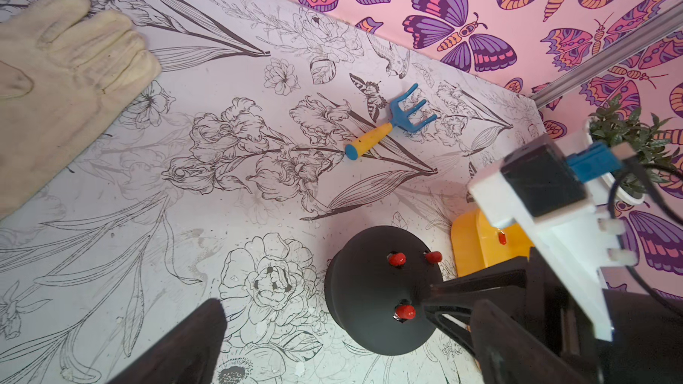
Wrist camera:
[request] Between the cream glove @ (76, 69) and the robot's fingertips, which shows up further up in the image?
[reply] In the image, the cream glove @ (76, 69) appears further up.
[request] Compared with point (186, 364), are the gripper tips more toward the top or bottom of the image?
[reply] The gripper tips are nearer the top of the image than point (186, 364).
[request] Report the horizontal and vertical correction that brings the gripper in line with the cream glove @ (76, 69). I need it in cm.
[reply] Needs 28.7 cm left and 5.8 cm up to point at the cream glove @ (76, 69).
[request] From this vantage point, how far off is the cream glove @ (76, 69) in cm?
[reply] About 26.6 cm.
